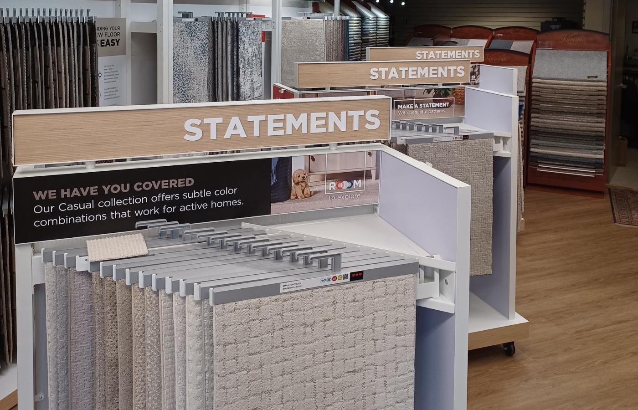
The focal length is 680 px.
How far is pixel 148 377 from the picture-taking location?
1761 mm

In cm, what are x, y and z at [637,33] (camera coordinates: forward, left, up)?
(915, -428, 230)

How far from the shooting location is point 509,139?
3.43m

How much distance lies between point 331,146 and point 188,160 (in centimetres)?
51

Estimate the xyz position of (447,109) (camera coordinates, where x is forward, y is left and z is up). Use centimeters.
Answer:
(383, -72, 54)

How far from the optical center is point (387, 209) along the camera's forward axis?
7.86ft

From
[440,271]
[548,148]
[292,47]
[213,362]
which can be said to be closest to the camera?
[213,362]

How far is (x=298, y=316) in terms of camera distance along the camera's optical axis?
1.75 metres

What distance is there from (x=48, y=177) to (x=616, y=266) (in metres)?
4.31

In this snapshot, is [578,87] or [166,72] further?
[578,87]

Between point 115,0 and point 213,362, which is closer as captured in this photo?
point 213,362

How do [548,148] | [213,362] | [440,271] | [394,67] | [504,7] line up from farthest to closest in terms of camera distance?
[504,7]
[548,148]
[394,67]
[440,271]
[213,362]

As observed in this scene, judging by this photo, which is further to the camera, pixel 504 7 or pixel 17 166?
pixel 504 7

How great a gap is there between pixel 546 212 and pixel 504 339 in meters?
3.06

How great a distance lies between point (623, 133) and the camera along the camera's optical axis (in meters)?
9.62

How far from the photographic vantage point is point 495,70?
400 cm

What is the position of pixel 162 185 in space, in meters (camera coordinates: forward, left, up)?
(2.03, 0.47, 0.06)

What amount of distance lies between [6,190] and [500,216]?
244 centimetres

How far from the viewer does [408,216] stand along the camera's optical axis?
225cm

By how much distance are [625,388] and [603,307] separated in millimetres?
1042

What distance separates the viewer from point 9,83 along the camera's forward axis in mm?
2934

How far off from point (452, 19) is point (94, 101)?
741 centimetres

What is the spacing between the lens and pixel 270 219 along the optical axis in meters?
2.27
